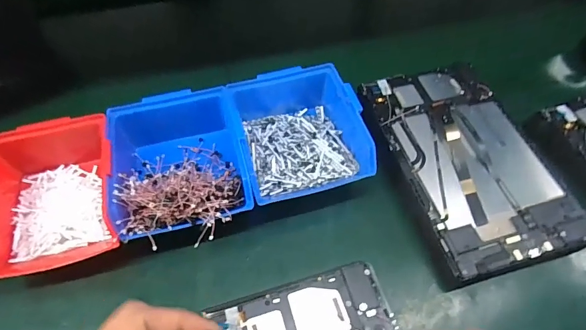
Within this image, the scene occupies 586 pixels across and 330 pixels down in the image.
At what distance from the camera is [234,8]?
74.3 centimetres

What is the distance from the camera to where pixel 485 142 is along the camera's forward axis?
405mm

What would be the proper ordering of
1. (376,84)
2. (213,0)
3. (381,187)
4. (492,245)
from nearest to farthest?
(492,245), (381,187), (376,84), (213,0)

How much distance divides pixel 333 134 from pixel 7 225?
1.100 ft

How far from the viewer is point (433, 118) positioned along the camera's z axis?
16.70 inches

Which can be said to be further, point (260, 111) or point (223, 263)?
point (260, 111)

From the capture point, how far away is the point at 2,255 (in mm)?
345

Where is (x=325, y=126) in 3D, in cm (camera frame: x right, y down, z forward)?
(3.7, -4.4, 43.5)

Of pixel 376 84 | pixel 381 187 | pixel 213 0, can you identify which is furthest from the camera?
pixel 213 0

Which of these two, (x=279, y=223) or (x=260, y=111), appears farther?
(x=260, y=111)

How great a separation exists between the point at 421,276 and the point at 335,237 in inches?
3.46

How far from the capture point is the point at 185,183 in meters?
0.36

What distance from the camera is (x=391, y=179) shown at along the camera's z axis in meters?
0.40

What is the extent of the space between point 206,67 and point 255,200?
493 mm

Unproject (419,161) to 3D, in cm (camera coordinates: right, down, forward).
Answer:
(13.1, -0.4, 39.5)

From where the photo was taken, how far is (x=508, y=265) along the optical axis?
1.110 feet

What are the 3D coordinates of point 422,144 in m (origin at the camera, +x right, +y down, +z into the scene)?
(0.138, -0.022, 0.407)

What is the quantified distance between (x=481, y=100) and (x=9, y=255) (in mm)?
512

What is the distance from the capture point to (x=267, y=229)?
0.38 metres

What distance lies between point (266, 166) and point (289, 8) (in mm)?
498

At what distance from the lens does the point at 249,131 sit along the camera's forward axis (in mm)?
434

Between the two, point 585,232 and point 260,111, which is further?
point 260,111

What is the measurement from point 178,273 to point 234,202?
8.5cm
